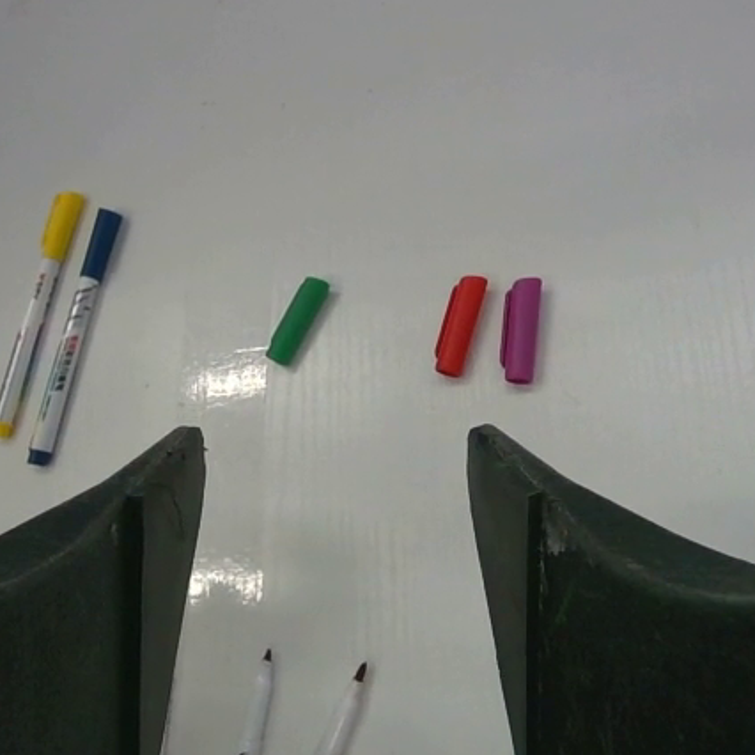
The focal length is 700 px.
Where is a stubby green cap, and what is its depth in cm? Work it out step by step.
Position in the image: (298, 319)
Edge pixels: (275, 361), (320, 279)
Size in pixels = sqrt((320 - 275)**2 + (361 - 279)**2) = 94 px
Physical size ~ 4.2 cm
Distance = focal length * physical size / size in pixels = 700 * 4.2 / 94 = 31.3 cm
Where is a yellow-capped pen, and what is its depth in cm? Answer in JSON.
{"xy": [36, 314], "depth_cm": 37.3}
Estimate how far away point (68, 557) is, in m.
0.081
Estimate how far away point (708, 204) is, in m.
0.268
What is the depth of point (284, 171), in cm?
34.9
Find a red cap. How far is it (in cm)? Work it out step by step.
Position in the image: (461, 325)
Edge pixels: (445, 374), (473, 275)
Size in pixels = sqrt((473 - 445)**2 + (374 - 275)**2) = 103 px
Physical size ~ 4.2 cm
Distance = focal length * physical size / size in pixels = 700 * 4.2 / 103 = 28.5 cm
